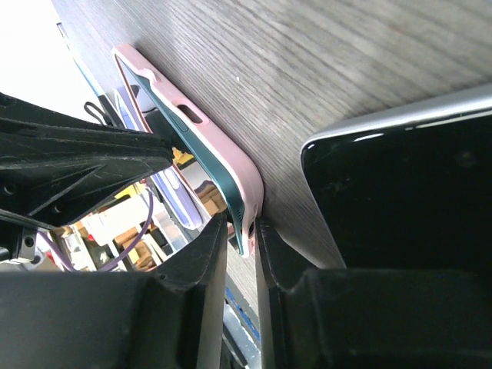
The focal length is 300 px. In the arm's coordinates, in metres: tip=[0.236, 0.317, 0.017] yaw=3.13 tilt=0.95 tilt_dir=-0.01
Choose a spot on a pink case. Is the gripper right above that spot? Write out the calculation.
Pink case: at (233, 157)
Going straight down, the gripper lands at: (254, 212)
Offset right in the picture ≈ -0.007 m
Offset up in the picture ≈ 0.036 m
Picture right, in the arm's axes = (cos(yaw), sin(yaw)) = (cos(3.13), sin(3.13)) = (-1.000, 0.012)
Picture up, in the arm's axes = (-sin(yaw), cos(yaw)) = (-0.012, -1.000)
Move = offset right · picture right + offset up · picture up = -0.007 · (-1.000, 0.012) + 0.036 · (-0.012, -1.000) = (0.007, -0.036) m
New position = tip + move = (0.236, 0.317) + (0.007, -0.036) = (0.243, 0.281) m
Distance to move = √(0.007² + (-0.036)²) = 0.037 m
Lined up (within 0.02 m)? 0.037 ≥ 0.02, so no
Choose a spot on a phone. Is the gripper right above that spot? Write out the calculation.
Phone: at (194, 134)
Going straight down, the gripper lands at: (254, 212)
Offset right in the picture ≈ -0.032 m
Offset up in the picture ≈ 0.034 m
Picture right, in the arm's axes = (cos(yaw), sin(yaw)) = (cos(3.13), sin(3.13)) = (-1.000, 0.012)
Picture up, in the arm's axes = (-sin(yaw), cos(yaw)) = (-0.012, -1.000)
Move = offset right · picture right + offset up · picture up = -0.032 · (-1.000, 0.012) + 0.034 · (-0.012, -1.000) = (0.032, -0.034) m
New position = tip + move = (0.236, 0.317) + (0.032, -0.034) = (0.268, 0.283) m
Distance to move = √(0.032² + (-0.034)²) = 0.047 m
Lined up (within 0.02 m)? 0.047 ≥ 0.02, so no
